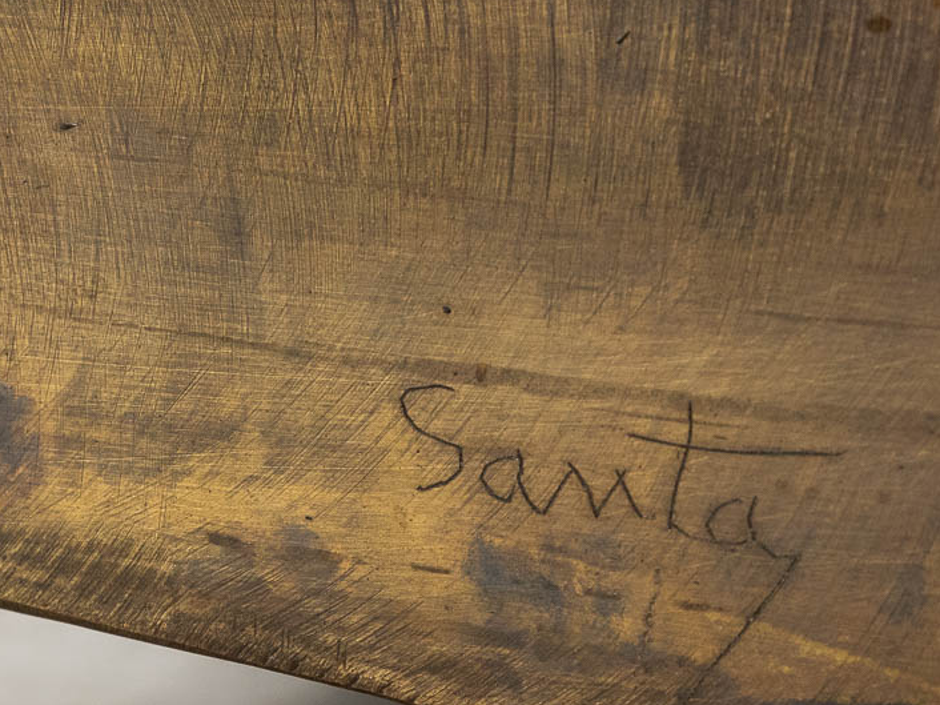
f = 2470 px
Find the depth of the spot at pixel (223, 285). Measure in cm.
Roughly 24.4 centimetres.
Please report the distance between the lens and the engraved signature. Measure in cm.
Roughly 23.9 centimetres.
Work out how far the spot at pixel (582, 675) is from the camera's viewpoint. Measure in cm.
Roughly 24.2 centimetres.
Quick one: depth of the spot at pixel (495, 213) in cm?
Roughly 23.6 centimetres.
